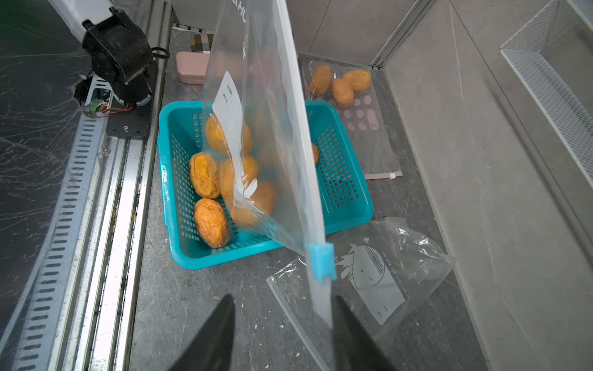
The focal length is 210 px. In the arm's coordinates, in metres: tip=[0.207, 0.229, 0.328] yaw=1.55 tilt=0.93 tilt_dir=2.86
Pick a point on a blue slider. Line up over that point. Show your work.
Blue slider: at (320, 261)
Going straight down, the gripper lands at: (228, 289)
Gap right in the image ≈ 0.001 m
Gap up in the image ≈ 0.015 m
Image right, in the arm's axes = (cos(yaw), sin(yaw)) = (cos(1.55), sin(1.55)) = (0.021, 1.000)
Image up, in the arm's axes = (-sin(yaw), cos(yaw)) = (-1.000, 0.021)
Move = gap right · image right + gap up · image up = 0.001 · (0.021, 1.000) + 0.015 · (-1.000, 0.021) = (-0.015, 0.001) m
Target = tip + move = (0.207, 0.229) + (-0.015, 0.001) = (0.192, 0.230) m
Distance to move = √((-0.015)² + 0.001²) = 0.015 m
Lined up before moving (within 0.02 m)? 0.015 < 0.02, so yes
